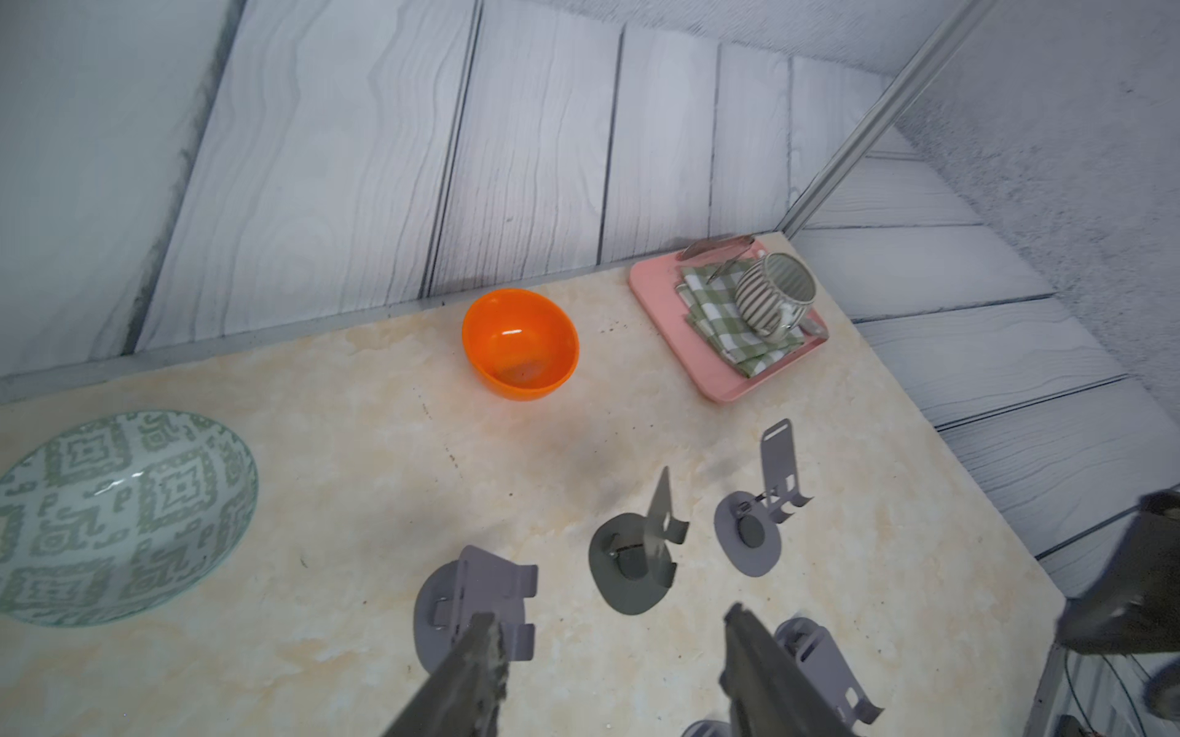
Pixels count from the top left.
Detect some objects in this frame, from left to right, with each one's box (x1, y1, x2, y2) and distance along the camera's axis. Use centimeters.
1. orange bowl: [462, 288, 580, 401], 42.5 cm
2. pink tray: [629, 240, 826, 404], 57.3 cm
3. green checkered cloth: [676, 259, 804, 378], 57.3 cm
4. gray phone stand: [714, 419, 811, 577], 44.7 cm
5. striped mug: [736, 252, 817, 343], 53.0 cm
6. gray phone stand: [774, 617, 883, 728], 40.2 cm

